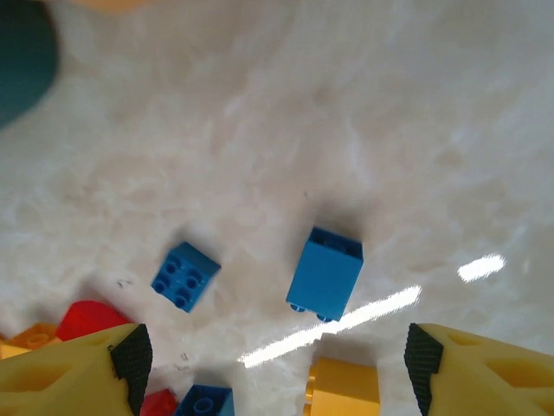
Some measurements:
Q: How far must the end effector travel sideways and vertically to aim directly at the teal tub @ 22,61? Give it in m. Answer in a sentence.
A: Adjust 0.147 m left and 0.066 m up.
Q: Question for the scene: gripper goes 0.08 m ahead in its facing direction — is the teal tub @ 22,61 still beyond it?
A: Yes.
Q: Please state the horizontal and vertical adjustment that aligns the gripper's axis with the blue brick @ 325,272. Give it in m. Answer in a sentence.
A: It's 0.025 m right and 0.035 m down.
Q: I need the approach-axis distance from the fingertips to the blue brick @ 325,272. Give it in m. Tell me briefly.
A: 0.080 m along the approach axis.
